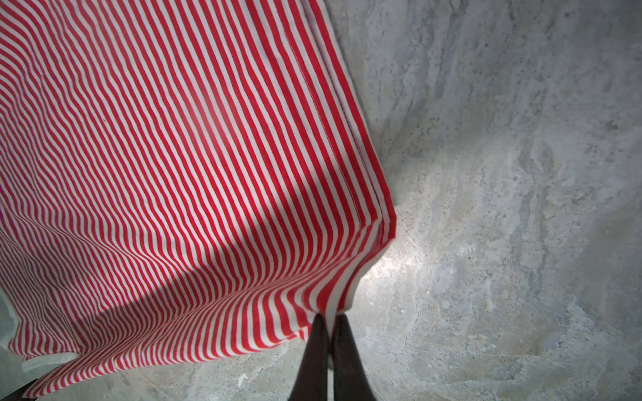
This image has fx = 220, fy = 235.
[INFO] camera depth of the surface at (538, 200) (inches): 5.8
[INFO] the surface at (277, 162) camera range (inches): 6.9
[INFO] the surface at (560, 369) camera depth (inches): 6.6
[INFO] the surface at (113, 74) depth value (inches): 7.4
